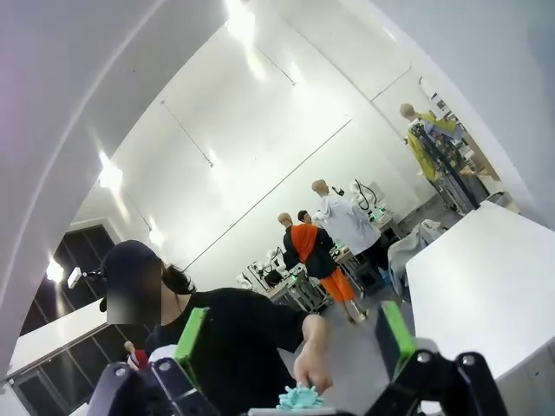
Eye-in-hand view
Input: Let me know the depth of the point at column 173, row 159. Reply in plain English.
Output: Looks like 599 cm.
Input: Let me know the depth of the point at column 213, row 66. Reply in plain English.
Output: Looks like 572 cm.
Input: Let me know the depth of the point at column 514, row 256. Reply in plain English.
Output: Looks like 82 cm.
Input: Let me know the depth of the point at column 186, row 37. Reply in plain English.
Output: Looks like 158 cm.
